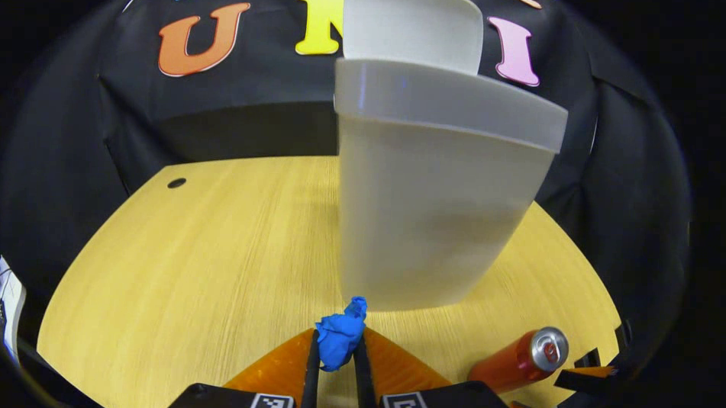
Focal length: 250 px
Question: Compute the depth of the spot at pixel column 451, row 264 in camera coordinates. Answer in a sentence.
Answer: The spot at pixel column 451, row 264 is at a depth of 22.1 centimeters.

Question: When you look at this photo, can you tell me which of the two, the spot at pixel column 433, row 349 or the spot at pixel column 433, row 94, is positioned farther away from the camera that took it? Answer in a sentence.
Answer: Looking at the spot at pixel column 433, row 349 and the spot at pixel column 433, row 94, the one further back is the spot at pixel column 433, row 349.

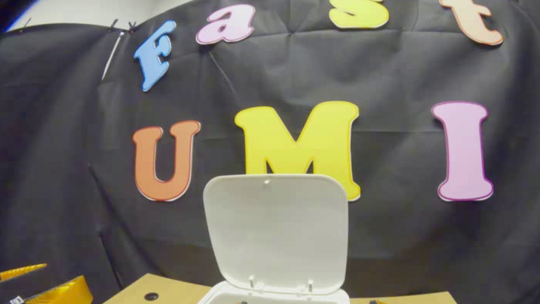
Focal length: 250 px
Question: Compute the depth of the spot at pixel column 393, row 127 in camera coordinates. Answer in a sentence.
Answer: The spot at pixel column 393, row 127 is at a depth of 58.5 centimeters.

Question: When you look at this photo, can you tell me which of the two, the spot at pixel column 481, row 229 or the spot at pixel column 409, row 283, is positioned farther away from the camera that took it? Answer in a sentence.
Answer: Looking at the spot at pixel column 481, row 229 and the spot at pixel column 409, row 283, the one further back is the spot at pixel column 409, row 283.

